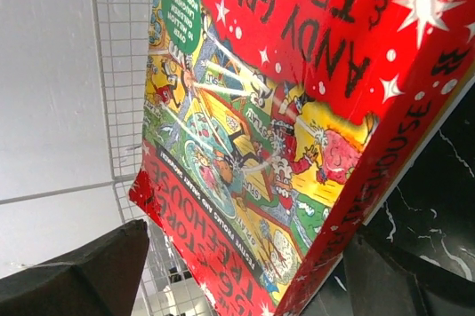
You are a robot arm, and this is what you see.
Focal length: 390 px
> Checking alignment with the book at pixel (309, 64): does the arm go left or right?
The book at pixel (309, 64)? right.
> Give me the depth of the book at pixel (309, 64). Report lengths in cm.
10.5 cm or so.
